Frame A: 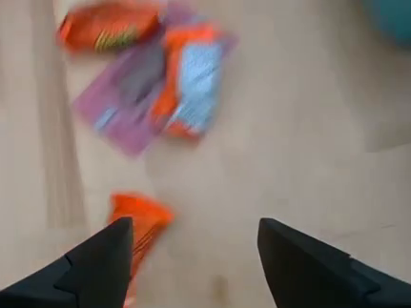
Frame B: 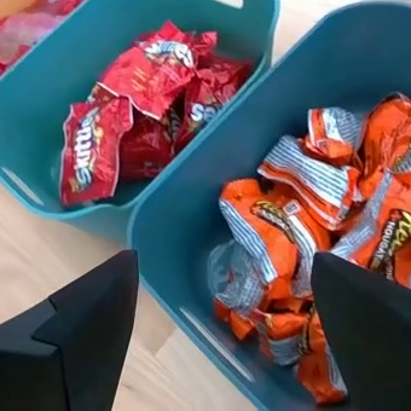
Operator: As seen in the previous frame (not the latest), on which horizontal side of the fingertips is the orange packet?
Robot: left
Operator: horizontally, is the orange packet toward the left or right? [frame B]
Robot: right
